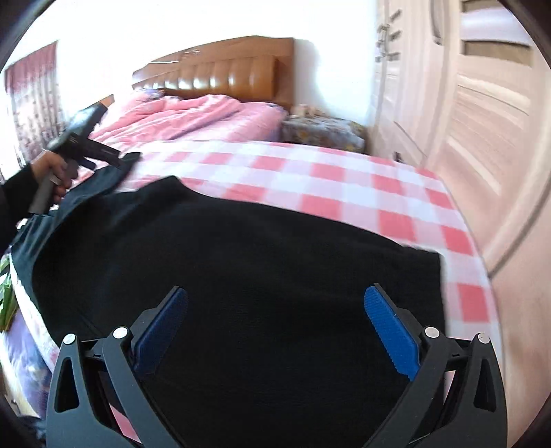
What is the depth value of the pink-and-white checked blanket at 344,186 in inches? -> 13.0 inches from the camera.
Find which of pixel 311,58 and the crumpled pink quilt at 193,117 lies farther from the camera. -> I think pixel 311,58.
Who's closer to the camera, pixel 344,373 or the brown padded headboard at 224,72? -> Pixel 344,373 is nearer the lens.
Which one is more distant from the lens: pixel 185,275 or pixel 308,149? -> Probably pixel 308,149.
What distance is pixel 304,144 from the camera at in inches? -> Roughly 52.8 inches from the viewpoint.
